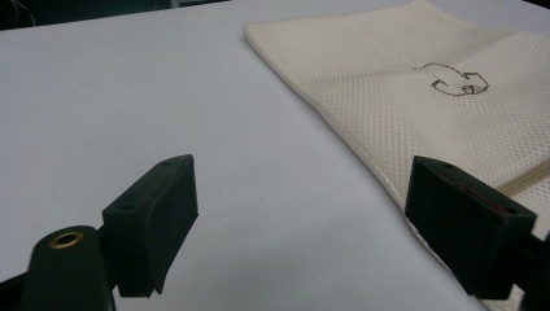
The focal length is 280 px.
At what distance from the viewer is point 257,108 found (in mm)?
242

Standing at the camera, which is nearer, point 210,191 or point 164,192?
point 164,192

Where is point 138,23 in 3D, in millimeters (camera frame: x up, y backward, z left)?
(161, -340, 167)

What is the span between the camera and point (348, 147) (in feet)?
0.704

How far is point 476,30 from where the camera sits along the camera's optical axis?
38.6cm

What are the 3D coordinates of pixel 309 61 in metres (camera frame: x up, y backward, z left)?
(0.099, -0.294, -0.036)

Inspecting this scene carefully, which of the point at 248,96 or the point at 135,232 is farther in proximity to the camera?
the point at 248,96

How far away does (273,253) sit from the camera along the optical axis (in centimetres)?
15.8

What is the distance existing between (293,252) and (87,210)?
126 millimetres

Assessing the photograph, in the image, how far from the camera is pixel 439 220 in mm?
84

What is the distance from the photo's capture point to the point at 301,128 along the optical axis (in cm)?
22.5

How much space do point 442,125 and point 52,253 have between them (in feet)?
0.879

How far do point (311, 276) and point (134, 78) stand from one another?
23.1 cm

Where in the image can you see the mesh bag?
(415,91)

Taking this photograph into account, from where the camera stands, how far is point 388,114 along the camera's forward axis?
0.229m

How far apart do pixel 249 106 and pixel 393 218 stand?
0.467ft

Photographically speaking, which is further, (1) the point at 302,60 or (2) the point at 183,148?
(1) the point at 302,60

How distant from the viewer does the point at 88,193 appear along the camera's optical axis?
177mm
